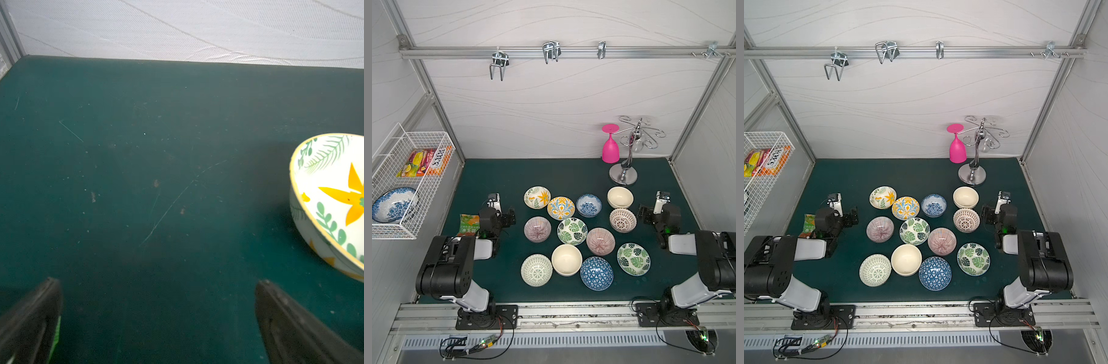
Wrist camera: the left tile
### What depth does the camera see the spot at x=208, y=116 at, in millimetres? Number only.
275

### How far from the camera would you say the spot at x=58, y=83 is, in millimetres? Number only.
293

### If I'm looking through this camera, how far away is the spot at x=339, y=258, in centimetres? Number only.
14.1

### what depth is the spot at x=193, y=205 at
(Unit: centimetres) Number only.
19.4

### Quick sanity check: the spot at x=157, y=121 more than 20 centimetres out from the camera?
yes

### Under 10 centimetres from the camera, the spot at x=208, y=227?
no

